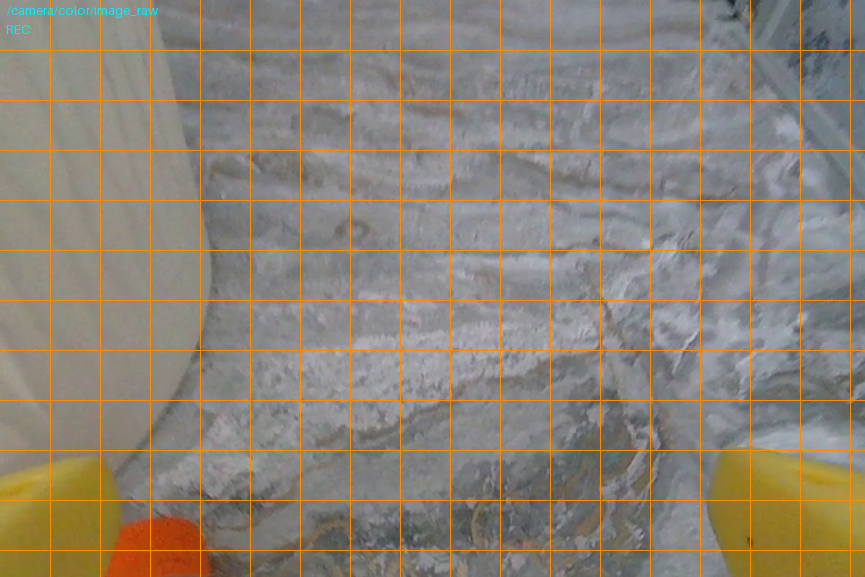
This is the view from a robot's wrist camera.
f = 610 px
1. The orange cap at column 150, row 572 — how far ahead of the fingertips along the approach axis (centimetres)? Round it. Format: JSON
{"estimate_cm": 3}
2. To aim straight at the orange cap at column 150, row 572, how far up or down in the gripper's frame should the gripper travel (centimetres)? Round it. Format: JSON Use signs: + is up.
{"up_cm": -6}
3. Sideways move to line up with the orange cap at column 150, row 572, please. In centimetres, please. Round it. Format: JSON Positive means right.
{"right_cm": -6}
